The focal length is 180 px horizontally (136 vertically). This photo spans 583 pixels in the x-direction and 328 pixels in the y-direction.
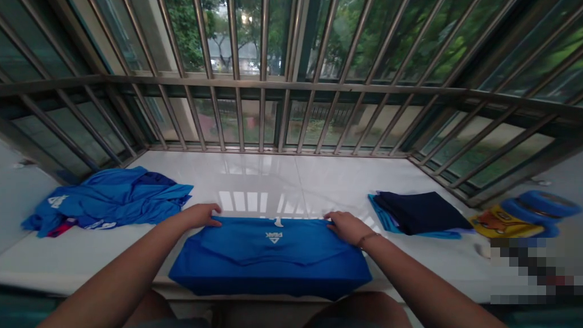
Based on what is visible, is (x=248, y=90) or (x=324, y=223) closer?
(x=324, y=223)

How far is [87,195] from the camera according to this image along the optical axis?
0.44m

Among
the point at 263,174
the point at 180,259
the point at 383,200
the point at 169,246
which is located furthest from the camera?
the point at 263,174

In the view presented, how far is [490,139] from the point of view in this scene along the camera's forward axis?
2.460 ft

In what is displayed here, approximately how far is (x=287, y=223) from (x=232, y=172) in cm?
63.3

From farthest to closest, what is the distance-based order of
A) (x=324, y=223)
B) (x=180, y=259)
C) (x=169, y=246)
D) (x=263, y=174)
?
1. (x=263, y=174)
2. (x=324, y=223)
3. (x=180, y=259)
4. (x=169, y=246)

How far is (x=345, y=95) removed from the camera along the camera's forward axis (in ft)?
2.88

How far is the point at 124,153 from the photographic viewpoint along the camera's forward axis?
2.446ft

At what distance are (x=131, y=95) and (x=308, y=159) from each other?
0.95 meters

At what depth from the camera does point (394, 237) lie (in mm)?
562

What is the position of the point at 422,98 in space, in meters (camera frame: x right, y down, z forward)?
(0.532, -0.359, 0.808)

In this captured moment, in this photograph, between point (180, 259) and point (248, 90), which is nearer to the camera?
point (180, 259)

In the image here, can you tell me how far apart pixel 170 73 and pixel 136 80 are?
126 mm

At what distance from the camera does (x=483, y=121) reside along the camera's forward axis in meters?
0.76

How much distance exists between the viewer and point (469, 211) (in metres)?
0.73

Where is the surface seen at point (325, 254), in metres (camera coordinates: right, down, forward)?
(0.087, 0.318, 0.482)

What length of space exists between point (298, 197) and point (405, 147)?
73.1 cm

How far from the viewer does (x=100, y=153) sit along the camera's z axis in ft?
2.04

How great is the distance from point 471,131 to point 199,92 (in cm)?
110.5

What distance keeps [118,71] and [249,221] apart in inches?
34.10

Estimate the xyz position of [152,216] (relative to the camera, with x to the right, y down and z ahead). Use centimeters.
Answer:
(-43.9, 22.1, 50.1)

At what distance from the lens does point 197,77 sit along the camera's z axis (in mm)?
627

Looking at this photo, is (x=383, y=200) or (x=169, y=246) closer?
(x=169, y=246)
